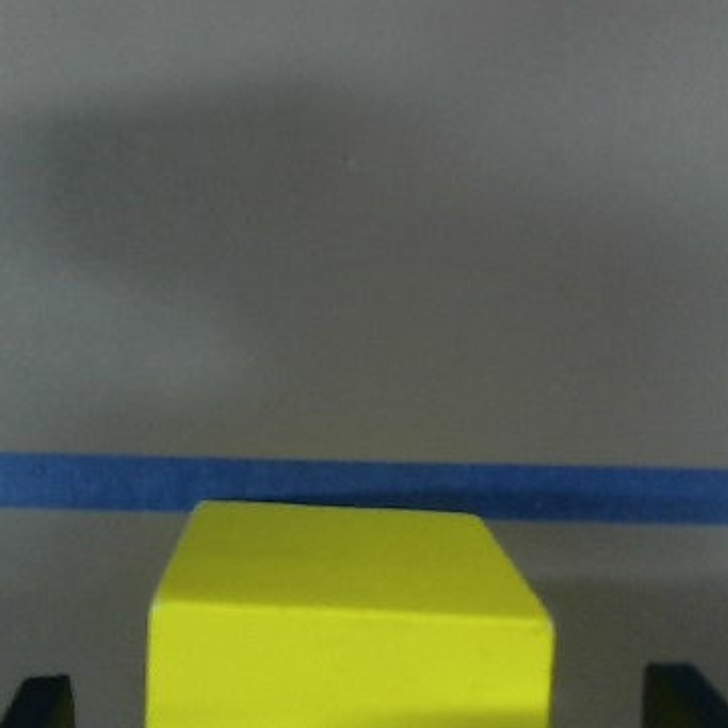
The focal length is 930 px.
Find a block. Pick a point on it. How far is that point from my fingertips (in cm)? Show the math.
Where the fingertips would meet: at (352, 692), depth ≈ 16.0 cm
Block: at (351, 660), depth ≈ 11.2 cm
Ahead = object depth - fingertip depth = 11.2 - 16.0 = -4.8 cm
Right of the fingertips ≈ -0.4 cm
Down from the fingertips ≈ -2.1 cm
Total distance = sqrt(ahead^2 + right^2 + down^2) = sqrt((-4.8)^2 + (-0.4)^2 + (-2.1)^2) = 5.3 cm
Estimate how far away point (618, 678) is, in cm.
16.9
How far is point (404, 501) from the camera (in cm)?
16.7
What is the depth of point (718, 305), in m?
0.163
